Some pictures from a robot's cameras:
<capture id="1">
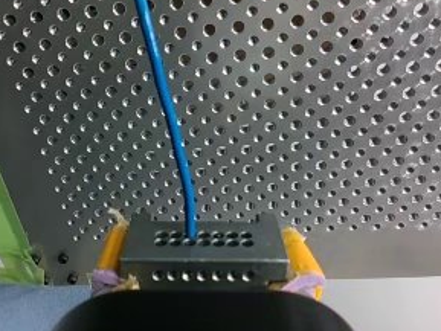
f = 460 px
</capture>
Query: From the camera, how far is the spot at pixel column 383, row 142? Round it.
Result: 37 centimeters
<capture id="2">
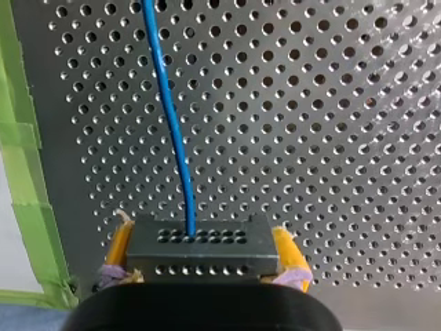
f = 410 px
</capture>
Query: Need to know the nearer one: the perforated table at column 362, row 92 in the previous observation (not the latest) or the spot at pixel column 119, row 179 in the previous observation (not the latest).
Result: the perforated table at column 362, row 92 in the previous observation (not the latest)
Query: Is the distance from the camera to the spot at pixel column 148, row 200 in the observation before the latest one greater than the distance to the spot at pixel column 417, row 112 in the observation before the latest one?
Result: yes
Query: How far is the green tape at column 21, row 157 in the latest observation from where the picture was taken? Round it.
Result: 39 centimeters
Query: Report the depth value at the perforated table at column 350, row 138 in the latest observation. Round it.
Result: 35 centimeters
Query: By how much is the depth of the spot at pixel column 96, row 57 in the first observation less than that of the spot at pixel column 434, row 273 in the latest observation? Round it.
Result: 8 centimeters
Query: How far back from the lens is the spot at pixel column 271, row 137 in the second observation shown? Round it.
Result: 36 centimeters
